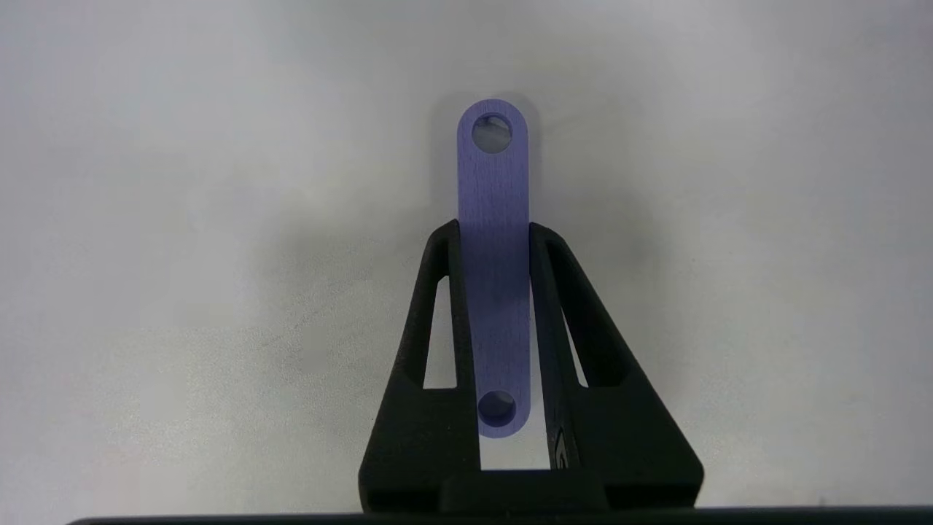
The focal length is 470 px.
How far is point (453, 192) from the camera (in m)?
0.122
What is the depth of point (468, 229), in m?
0.112
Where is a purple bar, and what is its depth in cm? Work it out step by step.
Position in the image: (490, 172)
Endpoints: (492, 99), (496, 437)
Size in the image = √((496 - 492)² + (437 - 99)²) = 338 px
Real size ≈ 8.2 cm
Depth = focal length × real size / size in the image = 470 × 8.2 / 338 = 11.4 cm
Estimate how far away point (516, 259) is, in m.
0.113
